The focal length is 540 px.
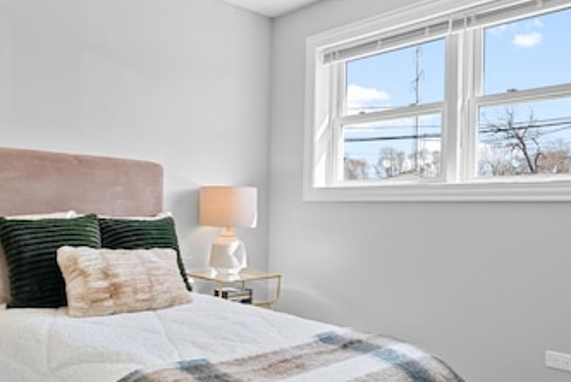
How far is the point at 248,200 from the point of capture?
3.67 m

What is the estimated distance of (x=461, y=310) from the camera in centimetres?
308

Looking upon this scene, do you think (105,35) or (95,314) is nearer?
(95,314)

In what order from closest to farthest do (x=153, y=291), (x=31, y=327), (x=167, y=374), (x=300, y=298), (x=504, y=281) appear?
1. (x=167, y=374)
2. (x=31, y=327)
3. (x=153, y=291)
4. (x=504, y=281)
5. (x=300, y=298)

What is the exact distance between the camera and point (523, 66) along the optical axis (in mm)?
3029

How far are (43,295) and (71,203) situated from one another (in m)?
0.74

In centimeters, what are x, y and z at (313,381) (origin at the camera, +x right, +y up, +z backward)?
(8, -56, -157)

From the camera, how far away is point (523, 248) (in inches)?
112

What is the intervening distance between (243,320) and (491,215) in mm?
1570

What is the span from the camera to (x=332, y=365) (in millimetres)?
1697

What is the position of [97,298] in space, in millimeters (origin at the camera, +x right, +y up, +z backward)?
(-820, -468, -2323)

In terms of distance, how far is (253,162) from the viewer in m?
4.28

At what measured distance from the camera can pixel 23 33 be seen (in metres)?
3.01

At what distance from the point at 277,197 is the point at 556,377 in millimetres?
2306

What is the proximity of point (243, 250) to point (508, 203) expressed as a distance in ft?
5.73

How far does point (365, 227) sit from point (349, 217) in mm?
151

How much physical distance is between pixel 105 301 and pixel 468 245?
1.97 metres

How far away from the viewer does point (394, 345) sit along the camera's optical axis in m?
1.92

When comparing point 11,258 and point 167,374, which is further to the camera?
point 11,258

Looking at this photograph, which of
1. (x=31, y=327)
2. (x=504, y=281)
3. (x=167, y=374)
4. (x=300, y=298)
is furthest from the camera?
(x=300, y=298)

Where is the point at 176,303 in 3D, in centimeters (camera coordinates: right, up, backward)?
(-52, -53, -253)

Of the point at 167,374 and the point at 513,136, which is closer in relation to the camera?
the point at 167,374
